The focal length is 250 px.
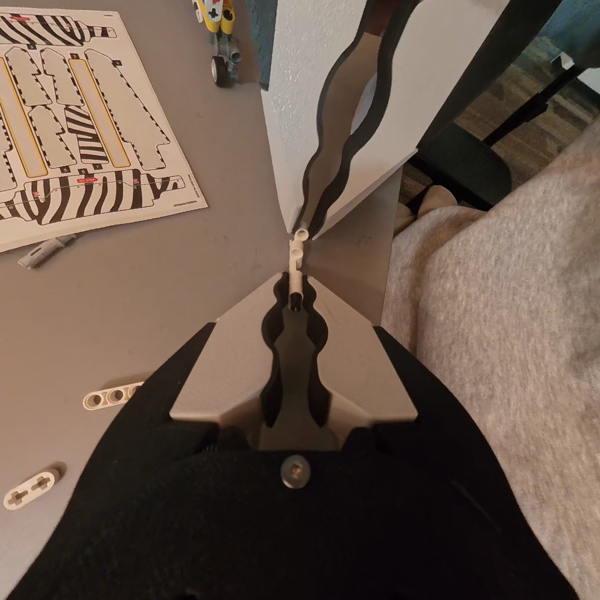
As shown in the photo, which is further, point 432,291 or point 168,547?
point 432,291

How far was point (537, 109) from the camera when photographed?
1.886ft

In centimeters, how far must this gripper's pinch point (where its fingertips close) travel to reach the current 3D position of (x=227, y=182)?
7.5

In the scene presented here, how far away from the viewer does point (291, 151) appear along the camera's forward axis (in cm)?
10.1

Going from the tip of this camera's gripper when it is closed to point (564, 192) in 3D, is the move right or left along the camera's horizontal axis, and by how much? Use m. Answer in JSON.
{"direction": "right", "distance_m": 0.172}

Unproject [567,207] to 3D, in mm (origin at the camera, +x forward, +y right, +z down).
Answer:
(159, 169, -58)

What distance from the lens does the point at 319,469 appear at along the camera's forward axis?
0.051 metres

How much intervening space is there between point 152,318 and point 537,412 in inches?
7.66

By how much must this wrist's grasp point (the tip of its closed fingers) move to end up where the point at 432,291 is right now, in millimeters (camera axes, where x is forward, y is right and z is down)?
(16, 89, 9)

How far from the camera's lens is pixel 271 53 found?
79 millimetres

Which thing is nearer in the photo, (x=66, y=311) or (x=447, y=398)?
(x=447, y=398)

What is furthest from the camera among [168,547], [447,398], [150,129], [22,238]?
[150,129]

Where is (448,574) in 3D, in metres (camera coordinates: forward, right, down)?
(0.039, 0.023, 0.042)

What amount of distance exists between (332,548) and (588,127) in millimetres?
297

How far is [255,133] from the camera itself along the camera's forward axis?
173 millimetres

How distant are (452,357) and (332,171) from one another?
149mm

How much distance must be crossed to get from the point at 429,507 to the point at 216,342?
7.0 cm

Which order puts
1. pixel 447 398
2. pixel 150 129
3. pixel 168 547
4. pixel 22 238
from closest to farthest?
pixel 168 547 < pixel 447 398 < pixel 22 238 < pixel 150 129

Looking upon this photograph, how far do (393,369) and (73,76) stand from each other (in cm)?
22.5

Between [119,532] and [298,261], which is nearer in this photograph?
[119,532]

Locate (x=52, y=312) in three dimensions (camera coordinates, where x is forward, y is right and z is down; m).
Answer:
(0.116, -0.113, 0.006)

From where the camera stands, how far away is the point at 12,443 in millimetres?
101

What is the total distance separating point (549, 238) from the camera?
15.7cm

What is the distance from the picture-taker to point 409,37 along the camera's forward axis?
7.6cm

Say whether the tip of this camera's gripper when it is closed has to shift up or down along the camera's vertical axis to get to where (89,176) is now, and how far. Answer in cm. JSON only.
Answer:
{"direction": "up", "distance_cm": 5.0}

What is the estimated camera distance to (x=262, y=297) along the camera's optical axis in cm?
11.0

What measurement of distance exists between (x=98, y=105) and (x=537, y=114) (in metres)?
0.862
